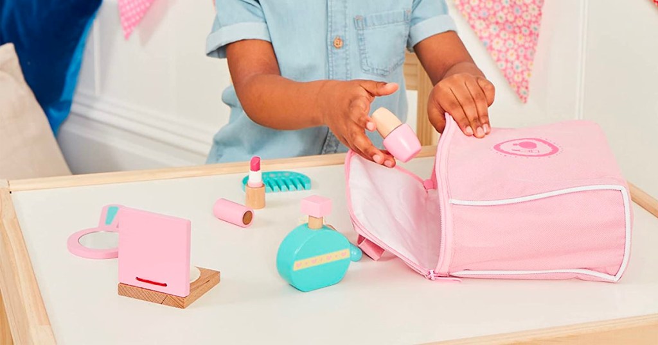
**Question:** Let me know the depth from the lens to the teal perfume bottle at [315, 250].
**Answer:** 1.20 meters

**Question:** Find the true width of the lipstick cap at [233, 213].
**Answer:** 0.02 meters

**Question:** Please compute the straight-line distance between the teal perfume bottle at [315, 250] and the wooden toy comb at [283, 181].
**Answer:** 0.29 meters

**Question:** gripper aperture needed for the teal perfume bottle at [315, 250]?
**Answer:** 0.08 meters

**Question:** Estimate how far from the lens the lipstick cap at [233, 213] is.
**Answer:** 1.35 meters

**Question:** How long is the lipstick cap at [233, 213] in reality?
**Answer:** 0.04 meters

